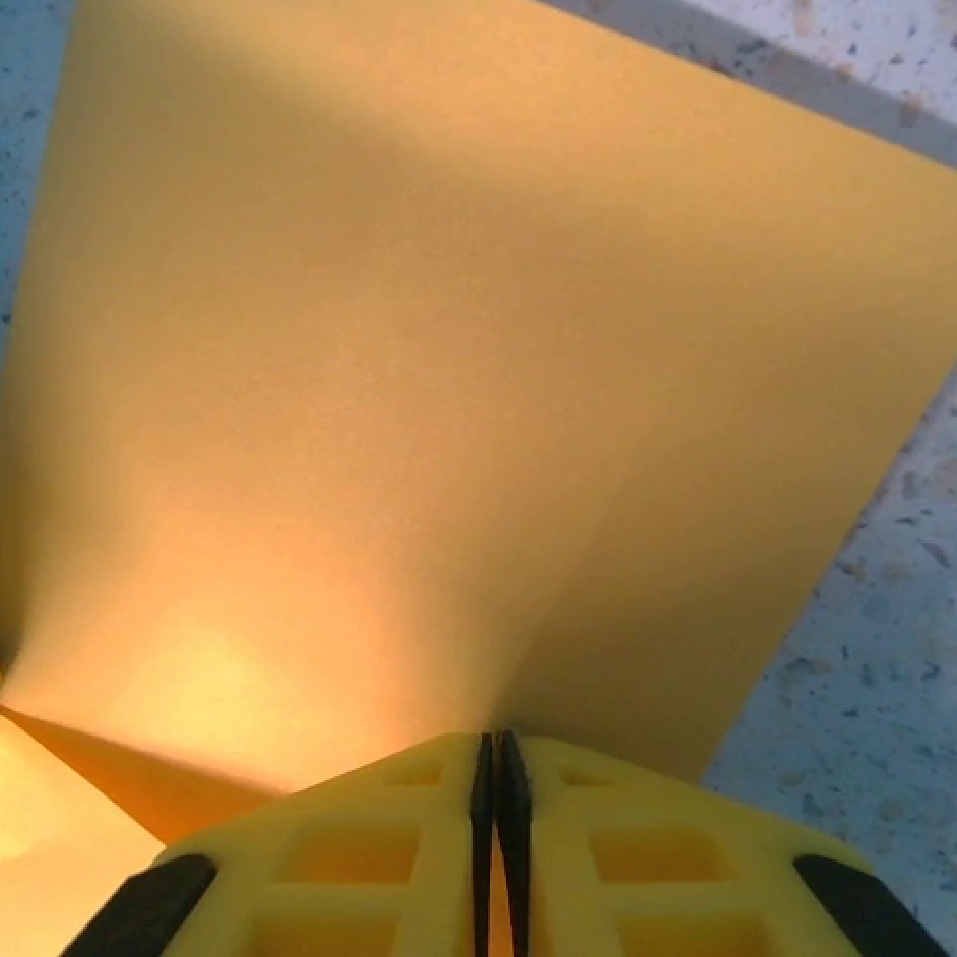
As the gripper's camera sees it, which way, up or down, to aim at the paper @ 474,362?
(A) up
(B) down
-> A
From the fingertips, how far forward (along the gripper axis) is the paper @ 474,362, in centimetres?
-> 1.6 cm
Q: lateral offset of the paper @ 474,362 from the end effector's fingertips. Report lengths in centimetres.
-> left by 0.3 cm
